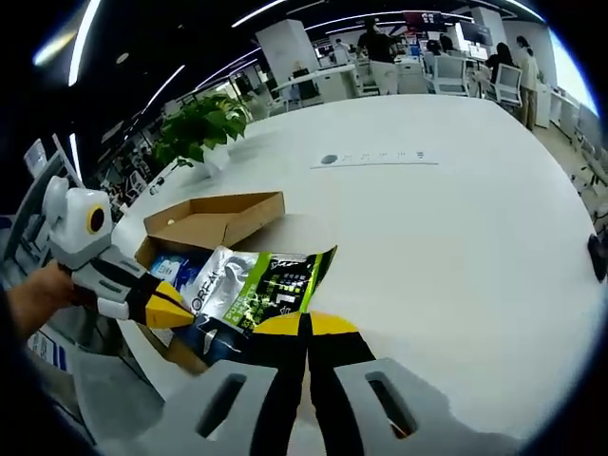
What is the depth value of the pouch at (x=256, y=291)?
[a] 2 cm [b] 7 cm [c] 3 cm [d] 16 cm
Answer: [d]
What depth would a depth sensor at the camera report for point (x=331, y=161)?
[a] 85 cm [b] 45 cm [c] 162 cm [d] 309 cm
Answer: [b]
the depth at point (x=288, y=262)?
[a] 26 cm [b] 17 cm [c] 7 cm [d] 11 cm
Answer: [b]
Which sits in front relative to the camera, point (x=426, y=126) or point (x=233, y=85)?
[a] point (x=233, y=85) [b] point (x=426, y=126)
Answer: [b]
